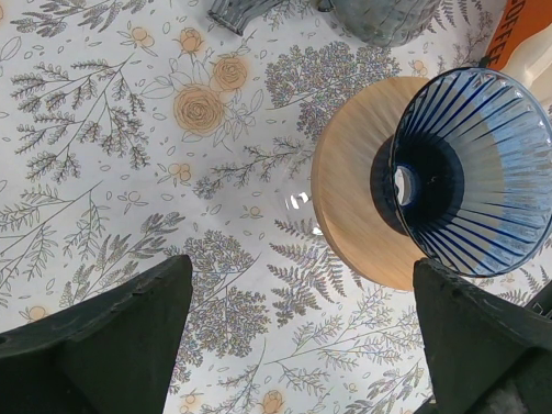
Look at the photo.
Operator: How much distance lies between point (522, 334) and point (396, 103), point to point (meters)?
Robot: 0.174
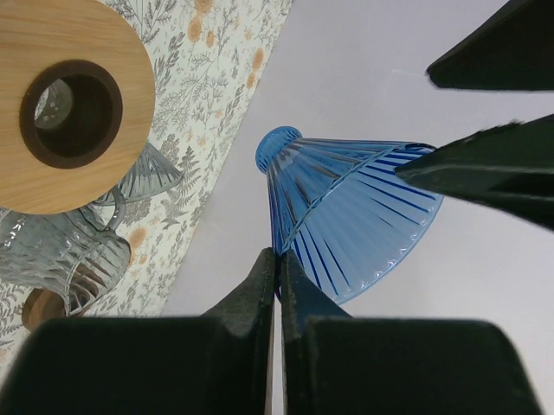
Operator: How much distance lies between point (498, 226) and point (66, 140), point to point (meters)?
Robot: 0.594
